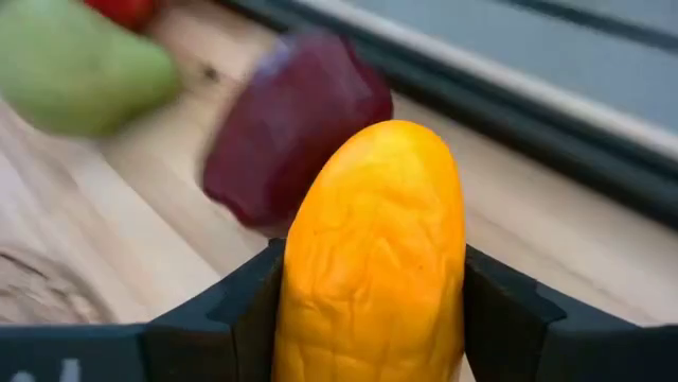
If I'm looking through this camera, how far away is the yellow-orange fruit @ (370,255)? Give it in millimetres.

Around 77mm.

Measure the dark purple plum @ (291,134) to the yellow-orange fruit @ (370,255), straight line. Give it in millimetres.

Just about 62mm.

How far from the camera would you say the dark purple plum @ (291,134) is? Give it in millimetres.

Somewhere near 122mm.

